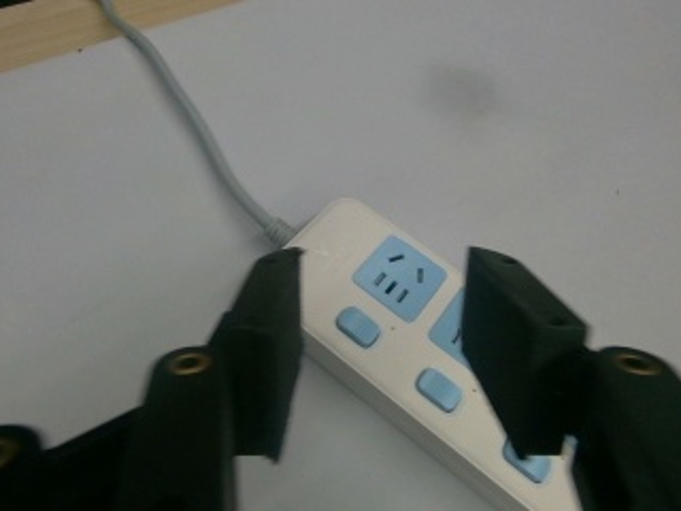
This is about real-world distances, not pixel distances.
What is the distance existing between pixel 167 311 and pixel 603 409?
0.199 m

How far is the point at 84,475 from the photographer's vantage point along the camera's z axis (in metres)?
0.061

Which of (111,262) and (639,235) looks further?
(639,235)

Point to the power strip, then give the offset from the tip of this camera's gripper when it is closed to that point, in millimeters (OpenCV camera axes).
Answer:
(403,279), offset (19, 4, 99)

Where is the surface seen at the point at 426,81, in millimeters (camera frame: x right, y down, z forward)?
(61, -122, 325)

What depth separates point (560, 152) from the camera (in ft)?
1.012

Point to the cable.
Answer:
[201, 128]

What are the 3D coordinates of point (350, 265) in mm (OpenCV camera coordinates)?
(4, 4, 213)

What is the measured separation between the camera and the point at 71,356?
0.207m

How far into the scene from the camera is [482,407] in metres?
0.188

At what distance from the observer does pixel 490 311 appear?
0.291ft

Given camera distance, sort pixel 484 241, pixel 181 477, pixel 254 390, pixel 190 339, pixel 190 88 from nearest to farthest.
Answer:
pixel 181 477 < pixel 254 390 < pixel 190 339 < pixel 484 241 < pixel 190 88

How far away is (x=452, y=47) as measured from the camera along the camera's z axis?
348mm

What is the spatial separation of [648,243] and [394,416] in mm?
199

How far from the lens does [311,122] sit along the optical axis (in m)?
0.293

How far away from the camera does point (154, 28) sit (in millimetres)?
317

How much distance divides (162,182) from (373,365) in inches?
6.14

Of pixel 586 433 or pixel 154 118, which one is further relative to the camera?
pixel 154 118

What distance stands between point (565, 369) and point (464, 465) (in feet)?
0.421
